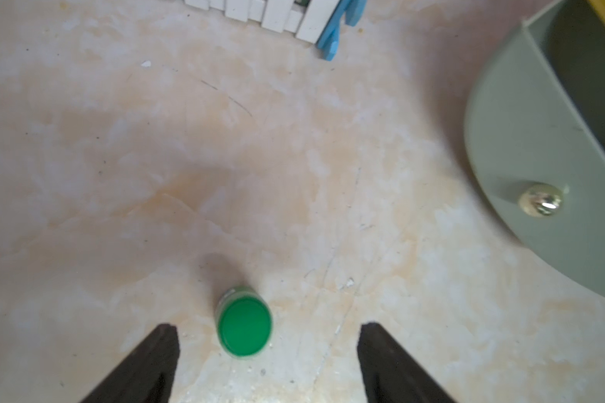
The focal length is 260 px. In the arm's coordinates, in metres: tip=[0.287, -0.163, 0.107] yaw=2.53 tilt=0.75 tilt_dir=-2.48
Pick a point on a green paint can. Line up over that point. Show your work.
Green paint can: pixel (242, 311)
Where the gripper would land: (239, 310)
Error right in the image ≈ 0.002 m
Error up in the image ≈ -0.001 m
Image right, in the arm's axes = (cos(yaw), sin(yaw)) = (cos(2.53), sin(2.53)) = (-0.819, 0.574)
Image up, in the arm's axes = (-sin(yaw), cos(yaw)) = (-0.574, -0.819)
Move = error right · image right + error up · image up = 0.002 · (-0.819, 0.574) + (-0.001) · (-0.574, -0.819) = (-0.001, 0.002) m
New position = tip + move = (0.287, -0.163) + (-0.001, 0.002) = (0.286, -0.161) m
Distance to move = √((-0.001)² + 0.002²) = 0.002 m
Already lined up (within 0.02 m)? 0.002 < 0.02, so yes
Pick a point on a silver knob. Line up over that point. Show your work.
Silver knob: pixel (540, 200)
Where the gripper would land: (239, 310)
Error right in the image ≈ 0.211 m
Error up in the image ≈ 0.064 m
Image right, in the arm's axes = (cos(yaw), sin(yaw)) = (cos(2.53), sin(2.53)) = (-0.819, 0.574)
Image up, in the arm's axes = (-sin(yaw), cos(yaw)) = (-0.574, -0.819)
Move = error right · image right + error up · image up = 0.211 · (-0.819, 0.574) + 0.064 · (-0.574, -0.819) = (-0.210, 0.069) m
New position = tip + move = (0.287, -0.163) + (-0.210, 0.069) = (0.077, -0.094) m
Distance to move = √((-0.210)² + 0.069²) = 0.221 m
Already lined up (within 0.02 m)? 0.221 ≥ 0.02, so no
